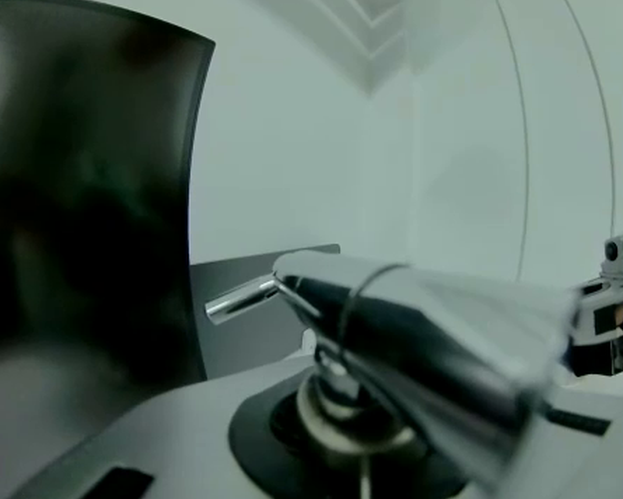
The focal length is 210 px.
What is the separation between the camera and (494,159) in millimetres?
474

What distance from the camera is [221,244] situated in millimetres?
373

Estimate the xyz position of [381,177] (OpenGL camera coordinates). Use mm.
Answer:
(241, 258, -695)

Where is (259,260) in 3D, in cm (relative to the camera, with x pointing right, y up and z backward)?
(-9.0, -1.8, -37.0)

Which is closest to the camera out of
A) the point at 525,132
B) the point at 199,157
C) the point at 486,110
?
the point at 199,157

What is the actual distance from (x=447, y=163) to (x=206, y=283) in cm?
74.5

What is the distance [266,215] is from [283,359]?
0.314 metres

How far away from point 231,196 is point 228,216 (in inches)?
1.39

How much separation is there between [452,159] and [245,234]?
0.667 meters

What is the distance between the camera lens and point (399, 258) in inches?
28.02

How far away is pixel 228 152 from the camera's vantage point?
356mm

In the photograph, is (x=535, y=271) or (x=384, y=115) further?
(x=384, y=115)

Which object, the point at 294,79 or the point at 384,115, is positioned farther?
the point at 384,115

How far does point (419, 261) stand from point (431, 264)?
0.047 meters

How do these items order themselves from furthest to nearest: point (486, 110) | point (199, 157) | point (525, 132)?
point (486, 110)
point (525, 132)
point (199, 157)

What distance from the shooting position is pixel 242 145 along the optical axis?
1.224ft

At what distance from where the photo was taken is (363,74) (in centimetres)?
61.2

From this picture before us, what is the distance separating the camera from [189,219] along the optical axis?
0.327m

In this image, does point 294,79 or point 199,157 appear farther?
point 294,79

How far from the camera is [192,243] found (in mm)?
335

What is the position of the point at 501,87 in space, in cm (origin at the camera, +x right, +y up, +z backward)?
(58.6, 54.4, -40.9)

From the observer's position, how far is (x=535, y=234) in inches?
16.18

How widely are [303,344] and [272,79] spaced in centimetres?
59.8
